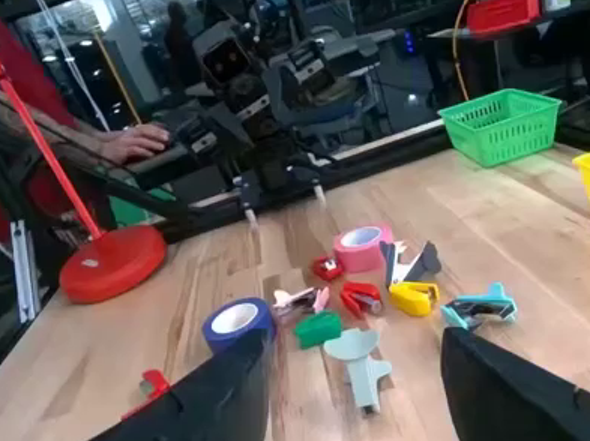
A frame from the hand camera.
Which way does the blue roll at (242, 315) slide in the picture if it's pulled away from the pink tape roll at (356, 245), right or left? Answer in JSON.
Answer:
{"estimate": "left"}
If a printer prints this photo starting from its bottom edge, which of the pink tape roll at (356, 245) or the blue roll at (242, 315) gets printed first? Answer in JSON.
Answer:
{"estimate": "the blue roll"}
Treating the image as a 2D array with row 0 at the bottom, is the pink tape roll at (356, 245) in a lower-numbered row than the blue roll at (242, 315)? Answer in JSON.
Answer:
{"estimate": "no"}
Copying the photo's arrangement of the pink tape roll at (356, 245) and the blue roll at (242, 315) onto a shelf, which side would the blue roll at (242, 315) occupy, left or right? Answer in JSON.
Answer:
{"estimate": "left"}
